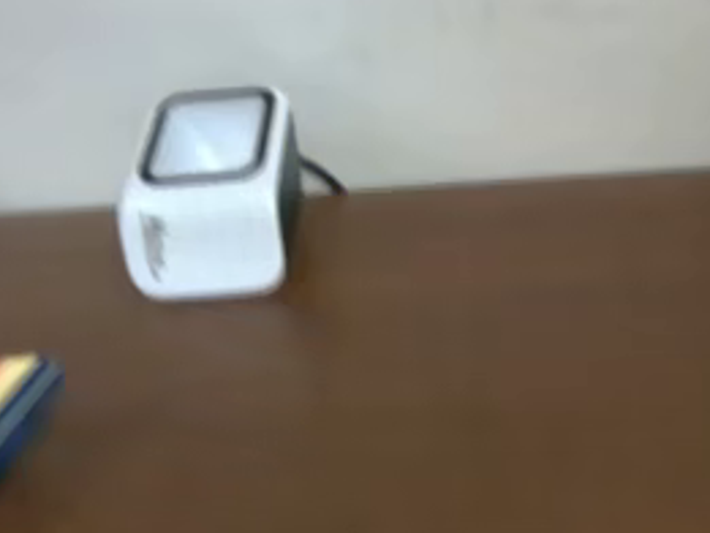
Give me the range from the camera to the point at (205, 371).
0.463 metres.

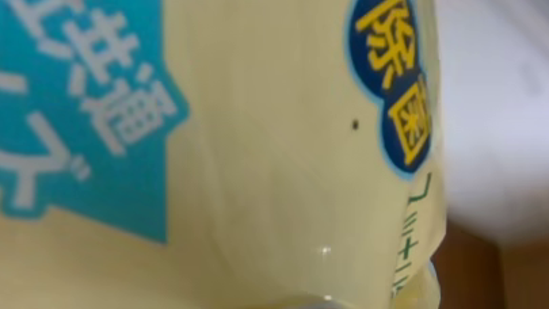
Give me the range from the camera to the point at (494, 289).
1.006 metres.

